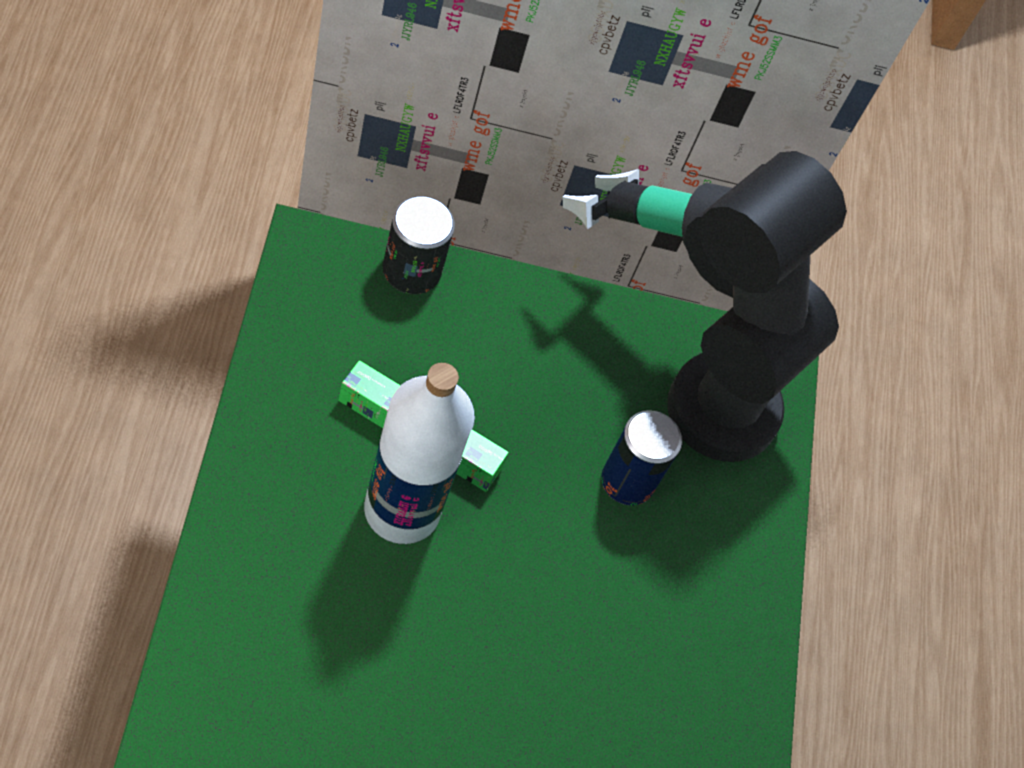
[request] What's the z-distance of the bottle at pixel (418, 455) from the camera?
[reply] 1.63 m.
[request] What's the z-distance of the can at pixel (418, 245) from the camera?
[reply] 1.89 m.
[request] What's the z-distance of the spot at (763, 271) from the camera?
[reply] 1.68 m.
[request] What's the z-distance of the spot at (641, 453) from the camera?
[reply] 1.80 m.
[request] What's the z-distance of the spot at (364, 391) from the camera?
[reply] 1.86 m.
